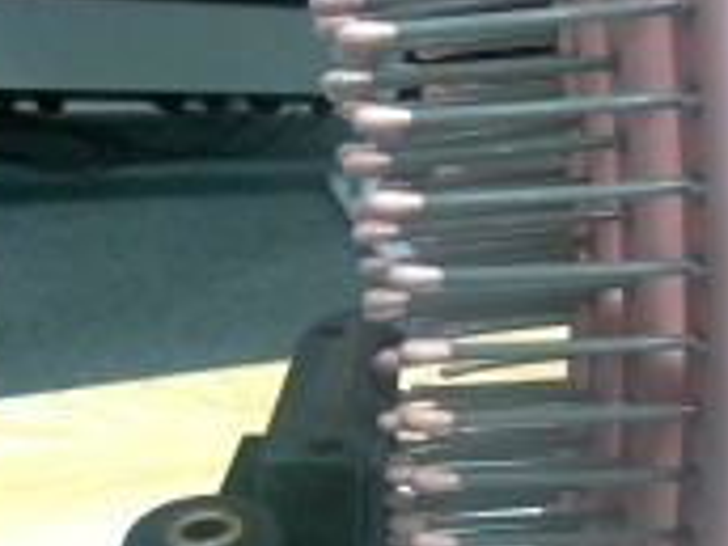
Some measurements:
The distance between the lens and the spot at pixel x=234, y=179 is 187.0 cm.
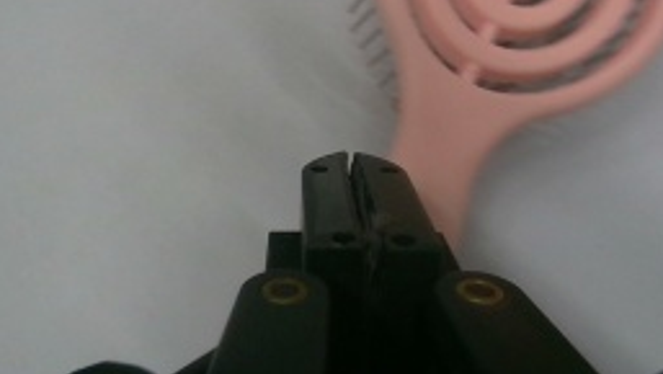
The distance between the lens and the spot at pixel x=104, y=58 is 15.0 cm.
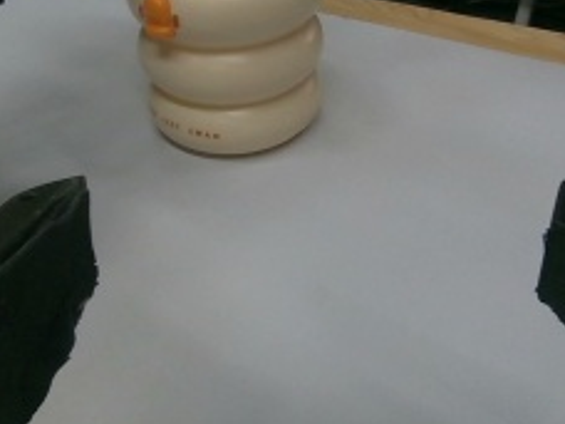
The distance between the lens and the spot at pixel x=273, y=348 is 21.0 cm.
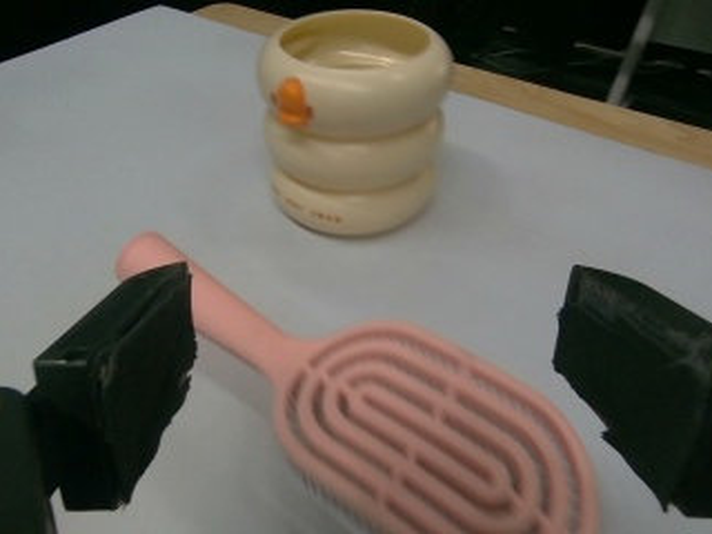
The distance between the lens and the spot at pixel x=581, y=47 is 161.2 cm.
